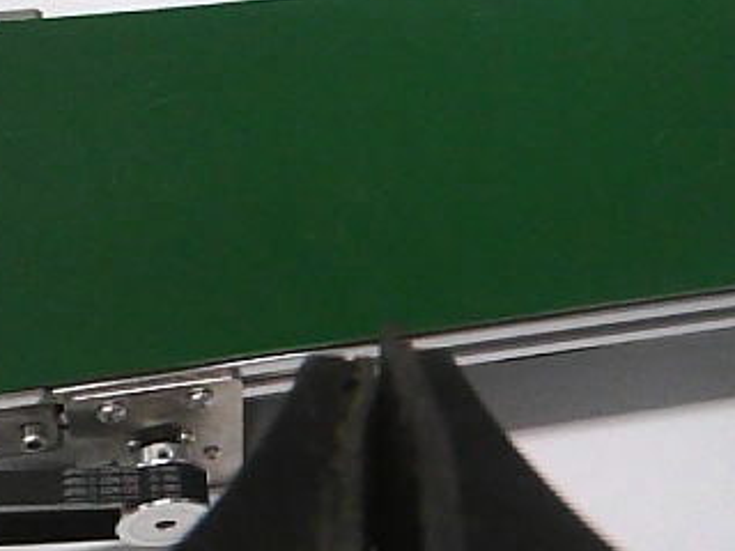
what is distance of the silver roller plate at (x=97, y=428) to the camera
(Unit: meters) Roughly 0.327 meters.
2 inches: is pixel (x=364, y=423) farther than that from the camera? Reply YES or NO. YES
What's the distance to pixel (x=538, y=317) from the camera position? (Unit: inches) Looks like 13.3 inches.
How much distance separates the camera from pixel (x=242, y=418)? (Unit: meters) Depth: 0.343 meters.
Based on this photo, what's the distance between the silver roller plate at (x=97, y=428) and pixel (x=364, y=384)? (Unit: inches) Best guess: 8.9 inches.
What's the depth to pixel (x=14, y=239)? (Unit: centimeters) The camera is 34.2 centimeters from pixel (x=14, y=239).
